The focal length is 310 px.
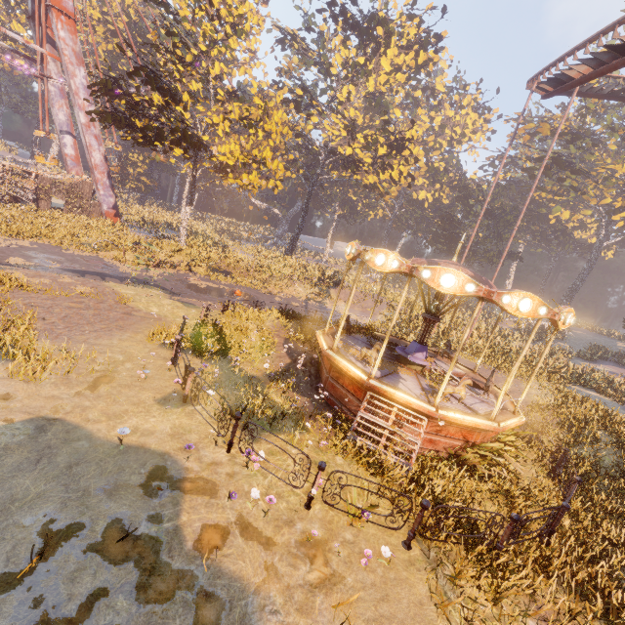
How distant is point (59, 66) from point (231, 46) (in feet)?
65.7

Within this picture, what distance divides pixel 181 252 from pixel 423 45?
112 ft

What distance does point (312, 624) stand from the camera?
13.9 ft

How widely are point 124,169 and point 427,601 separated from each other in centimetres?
6017

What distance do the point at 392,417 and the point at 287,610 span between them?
5211 mm

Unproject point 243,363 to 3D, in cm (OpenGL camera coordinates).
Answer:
(-250, -186, -1135)

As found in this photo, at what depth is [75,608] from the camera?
368 centimetres

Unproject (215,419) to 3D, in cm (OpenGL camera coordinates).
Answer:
(-220, -242, -706)

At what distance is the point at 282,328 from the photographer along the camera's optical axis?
14.8 m

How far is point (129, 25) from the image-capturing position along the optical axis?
47312 millimetres

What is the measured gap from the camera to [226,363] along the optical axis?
1073 cm

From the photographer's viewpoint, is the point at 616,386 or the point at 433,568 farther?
the point at 616,386

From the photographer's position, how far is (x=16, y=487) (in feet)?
15.6

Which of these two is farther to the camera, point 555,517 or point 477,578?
point 555,517

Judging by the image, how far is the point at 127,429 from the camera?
6.04 metres

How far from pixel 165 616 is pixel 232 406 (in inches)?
170

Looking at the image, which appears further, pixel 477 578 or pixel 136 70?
pixel 136 70

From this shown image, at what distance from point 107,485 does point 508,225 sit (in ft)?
177

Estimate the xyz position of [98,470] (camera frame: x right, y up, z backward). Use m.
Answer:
(-3.75, -2.76, -5.46)

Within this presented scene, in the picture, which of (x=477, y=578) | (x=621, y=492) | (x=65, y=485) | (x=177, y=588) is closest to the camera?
(x=177, y=588)

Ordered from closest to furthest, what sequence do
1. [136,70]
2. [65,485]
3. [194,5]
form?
[65,485], [136,70], [194,5]

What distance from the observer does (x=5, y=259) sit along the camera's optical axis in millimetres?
15172

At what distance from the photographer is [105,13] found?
4888 centimetres
